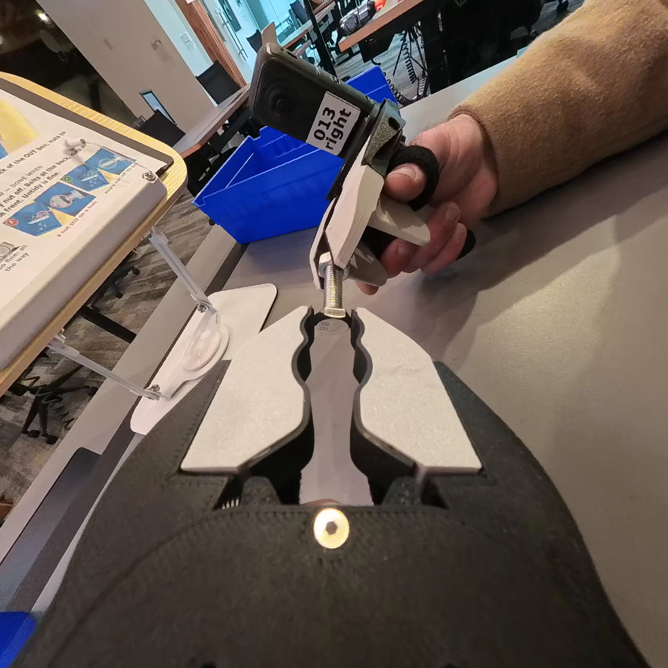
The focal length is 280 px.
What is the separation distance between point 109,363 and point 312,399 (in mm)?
2854

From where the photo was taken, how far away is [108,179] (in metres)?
0.276

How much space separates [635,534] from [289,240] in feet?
1.489

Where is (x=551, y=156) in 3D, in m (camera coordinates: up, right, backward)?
(0.144, 0.176, -0.226)

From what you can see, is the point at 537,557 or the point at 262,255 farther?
the point at 262,255

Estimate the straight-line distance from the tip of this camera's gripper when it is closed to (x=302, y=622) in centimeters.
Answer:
11.5

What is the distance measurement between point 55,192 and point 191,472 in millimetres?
335

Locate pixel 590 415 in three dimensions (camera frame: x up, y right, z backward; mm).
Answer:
(-47, 147, -161)

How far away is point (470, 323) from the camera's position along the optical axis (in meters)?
0.227

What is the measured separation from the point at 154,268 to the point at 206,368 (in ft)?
11.972

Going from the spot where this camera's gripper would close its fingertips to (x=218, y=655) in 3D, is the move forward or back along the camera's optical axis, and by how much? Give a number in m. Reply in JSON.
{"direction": "back", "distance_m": 0.106}

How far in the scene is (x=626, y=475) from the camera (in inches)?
5.58

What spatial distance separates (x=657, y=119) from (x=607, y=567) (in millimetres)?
319

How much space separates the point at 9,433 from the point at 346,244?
12.611 ft

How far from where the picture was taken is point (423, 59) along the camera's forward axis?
8.293ft

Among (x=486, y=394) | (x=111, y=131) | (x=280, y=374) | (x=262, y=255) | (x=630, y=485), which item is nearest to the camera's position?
(x=280, y=374)

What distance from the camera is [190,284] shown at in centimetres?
37.6

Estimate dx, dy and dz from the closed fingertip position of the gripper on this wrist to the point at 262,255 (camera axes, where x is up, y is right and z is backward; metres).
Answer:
(0.121, -0.119, -0.324)

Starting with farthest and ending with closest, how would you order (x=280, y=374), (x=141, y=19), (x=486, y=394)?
1. (x=141, y=19)
2. (x=486, y=394)
3. (x=280, y=374)

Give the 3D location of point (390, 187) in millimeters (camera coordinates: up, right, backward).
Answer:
(83, 32, -159)

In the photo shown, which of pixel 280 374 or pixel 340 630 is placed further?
pixel 280 374

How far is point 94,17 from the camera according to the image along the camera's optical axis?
15.613 ft

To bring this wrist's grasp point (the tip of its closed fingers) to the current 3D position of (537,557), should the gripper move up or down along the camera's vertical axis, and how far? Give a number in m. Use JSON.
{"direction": "down", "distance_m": 0.049}

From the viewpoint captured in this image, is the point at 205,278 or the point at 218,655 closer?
the point at 218,655

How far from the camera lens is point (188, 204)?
434.9 cm

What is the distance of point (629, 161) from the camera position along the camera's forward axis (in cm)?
24.2

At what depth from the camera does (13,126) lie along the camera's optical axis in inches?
10.61
